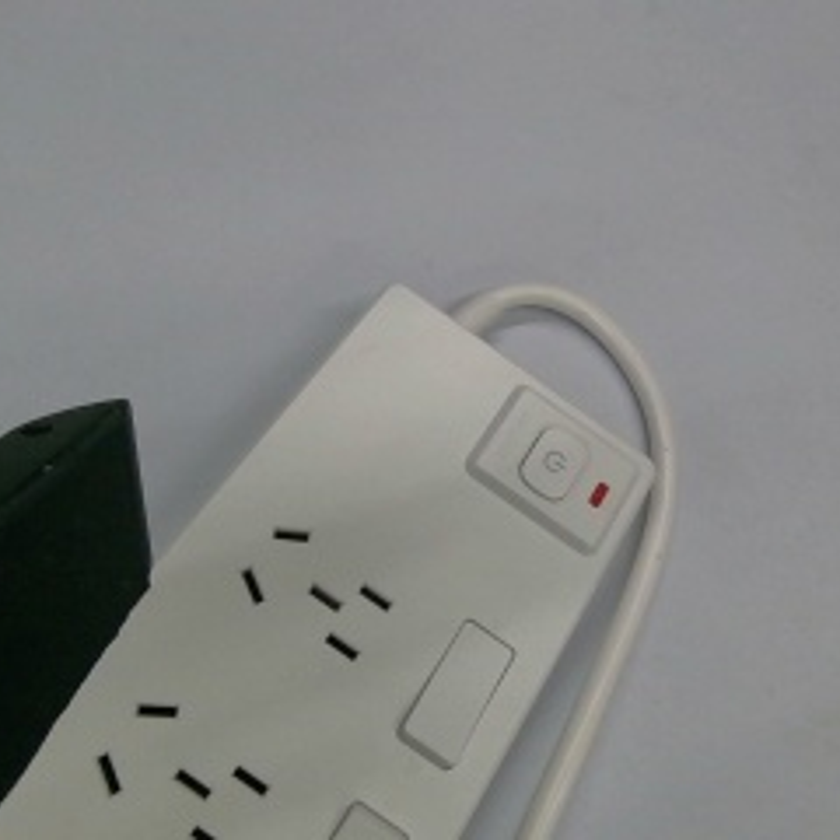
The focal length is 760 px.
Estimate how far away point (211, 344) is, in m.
0.21
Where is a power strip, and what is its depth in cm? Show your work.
Location: (299, 708)
Edge pixels: (172, 548), (500, 764)
Apparent size = √((500 − 172)² + (764 − 548)²) = 393 px
Real size ≈ 8.5 cm
Distance = focal length × real size ÷ apparent size = 760 × 8.5 ÷ 393 = 16.4 cm
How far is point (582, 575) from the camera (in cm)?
18.4
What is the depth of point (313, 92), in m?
0.24
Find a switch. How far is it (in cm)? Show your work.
Location: (439, 726)
Edge pixels: (424, 754), (490, 634)
Apparent size = √((490 − 424)² + (754 − 634)²) = 137 px
Real size ≈ 2.9 cm
Distance = focal length × real size ÷ apparent size = 760 × 2.9 ÷ 137 = 16.1 cm
